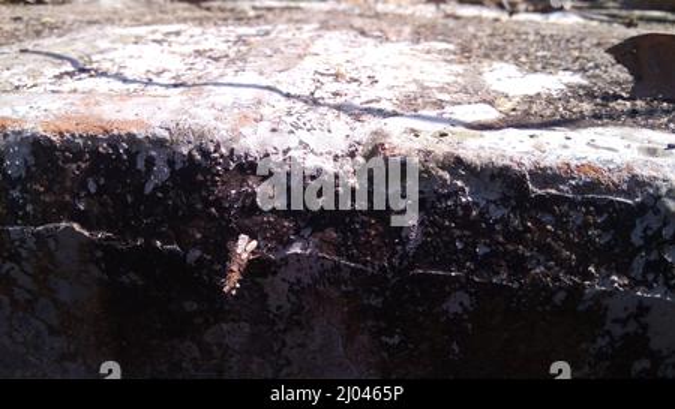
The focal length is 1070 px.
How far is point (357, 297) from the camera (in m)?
0.339
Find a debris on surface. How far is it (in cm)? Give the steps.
Pixel: (237, 262)
Edge pixels: (227, 292), (246, 235)
Apparent span = √((246 − 227)² + (292 − 235)²) = 60 px
True span ≈ 1.9 cm
Depth = focal length × true span ÷ apparent span = 1070 × 1.9 ÷ 60 = 33.9 cm
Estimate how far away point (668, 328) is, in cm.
33.2
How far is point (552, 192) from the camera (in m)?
0.326
